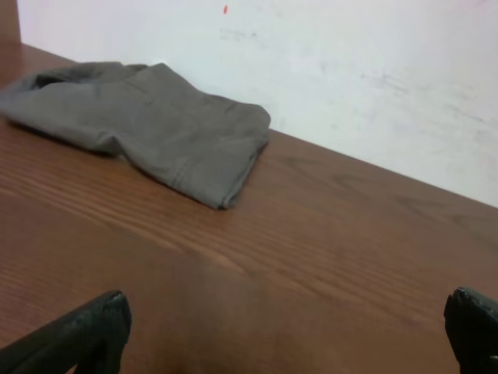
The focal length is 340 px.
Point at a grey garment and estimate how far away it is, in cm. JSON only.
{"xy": [128, 110], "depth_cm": 42.7}
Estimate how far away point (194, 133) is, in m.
0.440
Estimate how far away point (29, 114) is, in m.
0.367
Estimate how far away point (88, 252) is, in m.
0.285
